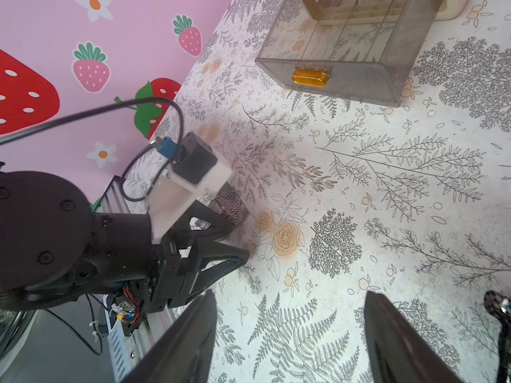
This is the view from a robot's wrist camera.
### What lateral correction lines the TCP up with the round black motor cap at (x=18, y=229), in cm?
Left: 15.9 cm.

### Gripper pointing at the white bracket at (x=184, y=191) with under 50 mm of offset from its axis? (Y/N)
N.

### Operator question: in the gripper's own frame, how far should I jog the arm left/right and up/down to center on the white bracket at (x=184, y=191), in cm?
Left: 9.4 cm, down: 2.6 cm.

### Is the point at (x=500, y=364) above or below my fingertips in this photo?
Below.

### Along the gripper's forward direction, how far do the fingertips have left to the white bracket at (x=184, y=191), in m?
0.126 m.

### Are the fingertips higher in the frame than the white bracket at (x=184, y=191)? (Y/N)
N.

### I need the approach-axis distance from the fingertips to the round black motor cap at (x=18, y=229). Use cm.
5.0 cm.

